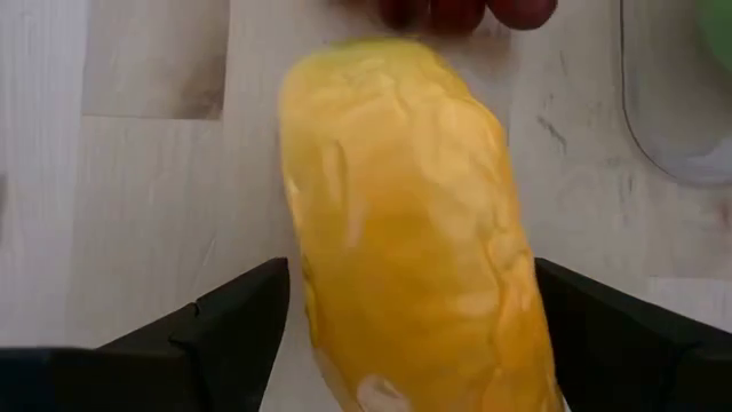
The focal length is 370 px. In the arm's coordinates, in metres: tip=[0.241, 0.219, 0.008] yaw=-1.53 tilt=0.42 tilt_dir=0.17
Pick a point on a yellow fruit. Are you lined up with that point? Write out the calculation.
Yellow fruit: at (413, 218)
Where the gripper would land: (404, 270)
Offset right in the image ≈ 0.001 m
Offset up in the image ≈ 0.015 m
Image right, in the arm's axes = (cos(yaw), sin(yaw)) = (cos(-1.53), sin(-1.53)) = (0.041, -0.999)
Image up, in the arm's axes = (-sin(yaw), cos(yaw)) = (0.999, 0.041)
Move = offset right × image right + offset up × image up = 0.001 × (0.041, -0.999) + 0.015 × (0.999, 0.041) = (0.015, 0.000) m
New position = tip + move = (0.241, 0.219) + (0.015, 0.000) = (0.256, 0.219) m
Distance to move = √(0.015² + 0.000²) = 0.015 m
Lined up (within 0.02 m)? 0.015 < 0.02, so yes
